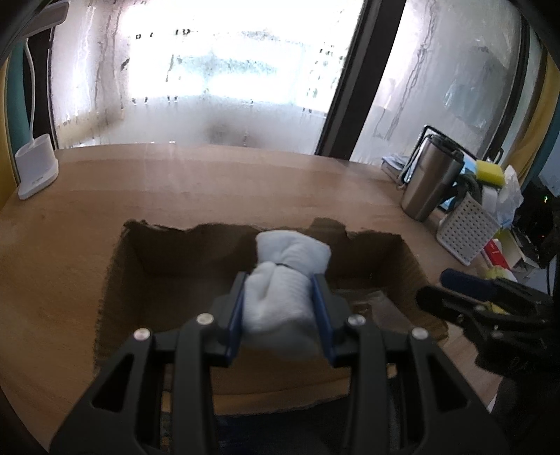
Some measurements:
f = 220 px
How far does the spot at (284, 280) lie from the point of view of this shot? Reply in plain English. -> The spot at (284, 280) is at a depth of 0.109 m.
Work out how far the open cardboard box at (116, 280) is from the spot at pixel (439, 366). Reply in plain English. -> The distance from the open cardboard box at (116, 280) to the spot at pixel (439, 366) is 0.177 m.
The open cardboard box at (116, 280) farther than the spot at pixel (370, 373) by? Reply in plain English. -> The open cardboard box at (116, 280) is farther from the camera than the spot at pixel (370, 373) by 0.059 m.
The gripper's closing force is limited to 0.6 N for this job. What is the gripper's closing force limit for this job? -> 0.6 N
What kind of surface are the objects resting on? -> They are on a brown, wood-look tabletop.
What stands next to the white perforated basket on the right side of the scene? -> A dark metallic cylinder stands next to the basket.
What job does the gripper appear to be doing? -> It seems to be moving a soft, whitish item into or out of a container.
